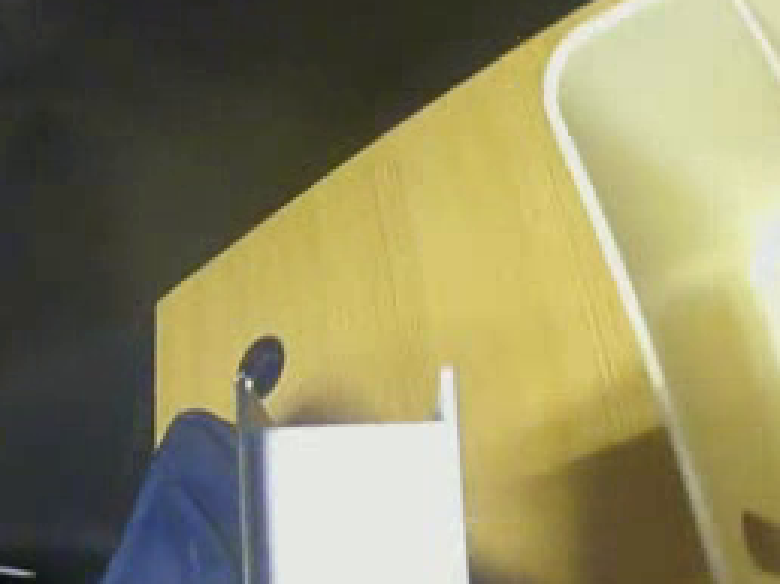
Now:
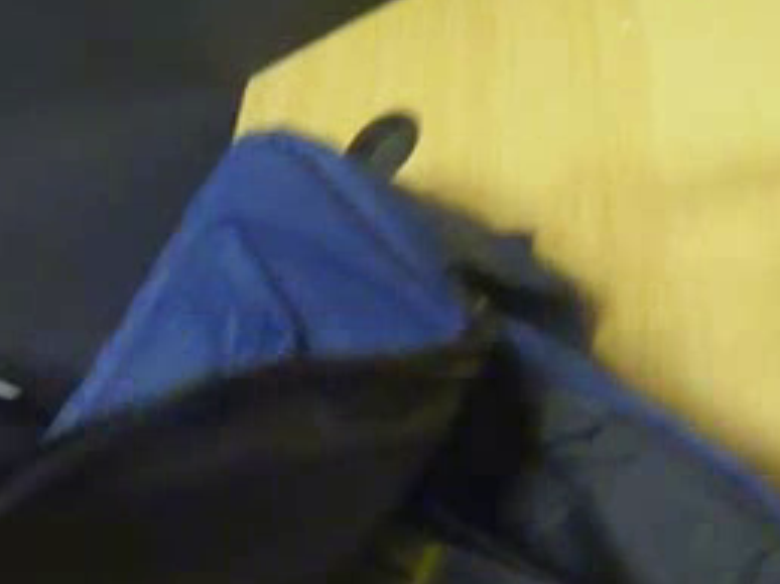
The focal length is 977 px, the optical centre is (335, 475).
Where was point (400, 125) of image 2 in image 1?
[270, 345]
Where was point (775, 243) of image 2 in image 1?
[528, 421]
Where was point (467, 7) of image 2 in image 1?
[298, 231]
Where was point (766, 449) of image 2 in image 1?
[542, 565]
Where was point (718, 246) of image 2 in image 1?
[494, 426]
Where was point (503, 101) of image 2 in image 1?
[342, 317]
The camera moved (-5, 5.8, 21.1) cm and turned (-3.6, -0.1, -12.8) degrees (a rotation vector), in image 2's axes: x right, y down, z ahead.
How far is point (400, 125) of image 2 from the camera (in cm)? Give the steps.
Match in image 1: (270, 345)
Lens distortion: too large to triangulate
Estimated depth: about 53.8 cm
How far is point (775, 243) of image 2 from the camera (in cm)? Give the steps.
Match in image 1: (528, 421)
Lens distortion: too large to triangulate
Estimated depth: about 34.5 cm
